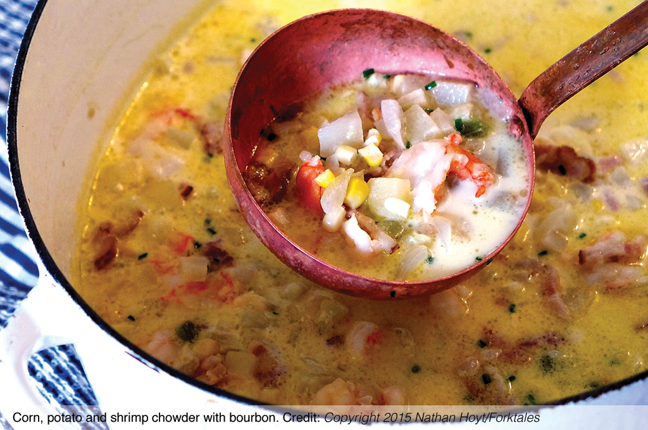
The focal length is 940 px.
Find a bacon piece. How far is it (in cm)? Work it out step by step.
Location: (565, 162)
Opposite edges: (535, 152), (595, 173)
Size in pixels = √((595 - 535)² + (173 - 152)²) = 64 px
Real size ≈ 2.2 cm
Depth = focal length · real size / size in pixels = 940 · 2.2 / 64 = 32.3 cm
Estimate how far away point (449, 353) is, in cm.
28.9
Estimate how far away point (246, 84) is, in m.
0.301
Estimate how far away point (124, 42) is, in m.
0.335
